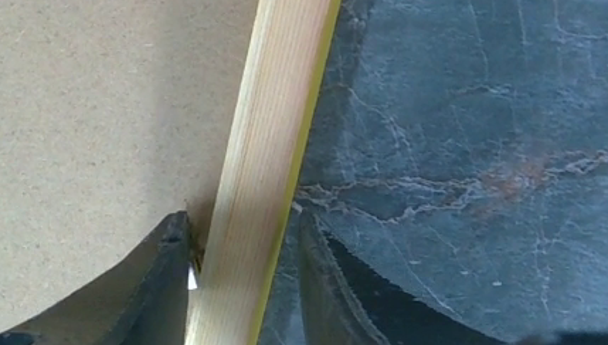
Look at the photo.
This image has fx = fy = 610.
closer one? the point at x=122, y=67 / the point at x=440, y=340
Use a full sentence.
Of the two, the point at x=122, y=67 and the point at x=440, y=340, the one nearest the camera is the point at x=440, y=340.
Estimate the camera's range to the point at x=286, y=190. Use a full sentence.
Along the camera's viewing axis, the point at x=286, y=190 is 6 in out.
Checking: how far is the point at x=430, y=80 from my camera right now? Use a full sentence.
From where the picture was taken, the point at x=430, y=80 is about 6 in away.
